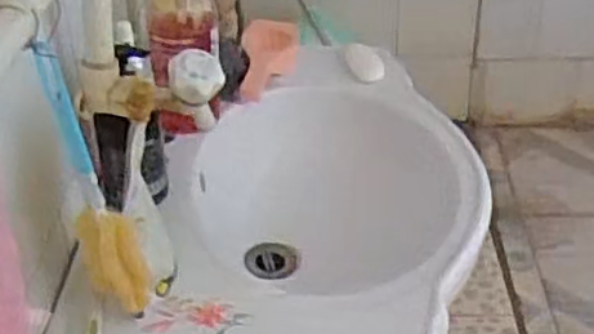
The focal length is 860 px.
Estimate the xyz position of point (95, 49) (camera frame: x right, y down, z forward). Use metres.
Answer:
(-0.180, -0.105, 0.768)

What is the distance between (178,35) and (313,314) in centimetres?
37.1

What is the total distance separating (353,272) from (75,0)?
466mm

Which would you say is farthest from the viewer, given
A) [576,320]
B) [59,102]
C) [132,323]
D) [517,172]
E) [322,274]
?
[517,172]

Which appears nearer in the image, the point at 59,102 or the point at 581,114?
the point at 59,102

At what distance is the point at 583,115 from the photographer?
2.27 m

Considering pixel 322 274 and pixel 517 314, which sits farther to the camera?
pixel 517 314

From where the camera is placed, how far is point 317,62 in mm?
1106

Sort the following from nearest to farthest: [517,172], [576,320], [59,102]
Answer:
[59,102], [576,320], [517,172]

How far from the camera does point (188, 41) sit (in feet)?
3.16

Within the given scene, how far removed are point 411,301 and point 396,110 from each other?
0.36 m

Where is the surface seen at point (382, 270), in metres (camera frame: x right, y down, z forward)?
(0.100, 0.122, 1.017)

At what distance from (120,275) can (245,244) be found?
0.42 metres

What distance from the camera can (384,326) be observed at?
2.453 ft

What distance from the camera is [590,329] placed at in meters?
1.71

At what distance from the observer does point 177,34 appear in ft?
3.15

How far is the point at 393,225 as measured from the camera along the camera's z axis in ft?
3.37

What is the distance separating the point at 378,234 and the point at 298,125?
164mm

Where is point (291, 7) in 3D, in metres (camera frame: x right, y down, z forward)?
(-0.013, -0.380, 2.066)

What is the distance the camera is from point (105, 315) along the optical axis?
73.1 cm

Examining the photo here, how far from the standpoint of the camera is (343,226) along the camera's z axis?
1.03m

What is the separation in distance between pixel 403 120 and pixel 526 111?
134.9 centimetres

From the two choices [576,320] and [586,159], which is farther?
[586,159]
